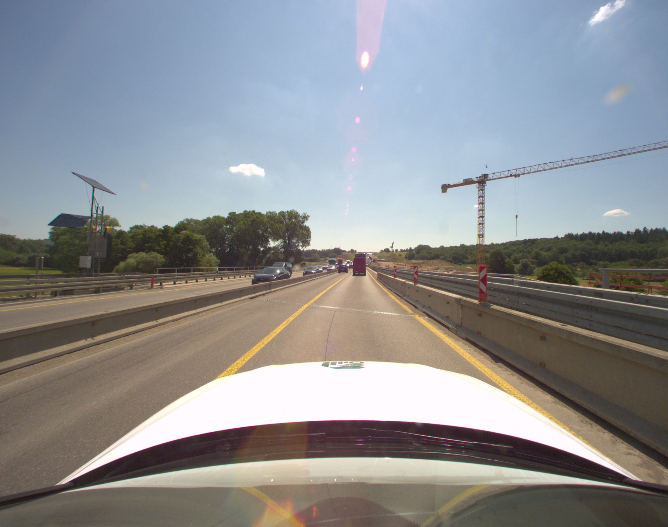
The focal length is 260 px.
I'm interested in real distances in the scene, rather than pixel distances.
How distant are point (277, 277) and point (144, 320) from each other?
12441mm

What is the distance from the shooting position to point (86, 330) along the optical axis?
15.9ft

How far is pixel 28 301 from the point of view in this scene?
10688mm

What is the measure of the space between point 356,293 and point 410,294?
13.1ft

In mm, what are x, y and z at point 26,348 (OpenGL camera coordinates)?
(-4570, -1251, -3969)

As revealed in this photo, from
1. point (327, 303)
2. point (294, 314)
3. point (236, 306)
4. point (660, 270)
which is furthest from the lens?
point (327, 303)

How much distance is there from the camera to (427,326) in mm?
6271

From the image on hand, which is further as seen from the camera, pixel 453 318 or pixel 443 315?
pixel 443 315

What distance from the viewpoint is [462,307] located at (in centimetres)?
544

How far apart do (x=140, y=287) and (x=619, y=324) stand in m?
21.7

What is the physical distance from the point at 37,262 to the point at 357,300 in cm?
1430

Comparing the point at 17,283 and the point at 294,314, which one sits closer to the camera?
the point at 294,314

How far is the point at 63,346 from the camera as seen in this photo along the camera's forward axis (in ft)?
14.6

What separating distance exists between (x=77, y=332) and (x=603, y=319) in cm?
817

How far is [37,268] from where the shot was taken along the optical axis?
11.8 metres

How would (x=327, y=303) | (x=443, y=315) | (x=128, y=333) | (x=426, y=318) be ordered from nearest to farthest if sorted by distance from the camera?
(x=128, y=333)
(x=443, y=315)
(x=426, y=318)
(x=327, y=303)

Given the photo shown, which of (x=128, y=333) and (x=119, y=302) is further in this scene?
(x=119, y=302)

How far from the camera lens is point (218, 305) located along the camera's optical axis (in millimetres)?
9118

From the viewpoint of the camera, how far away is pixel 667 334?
2592 mm

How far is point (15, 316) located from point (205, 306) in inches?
213

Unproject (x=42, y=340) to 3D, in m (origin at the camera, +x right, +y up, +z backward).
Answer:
(-4.57, -1.20, -4.18)

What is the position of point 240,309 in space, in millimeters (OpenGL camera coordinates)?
(-3149, -1551, -8894)

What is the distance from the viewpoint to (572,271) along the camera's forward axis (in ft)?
171
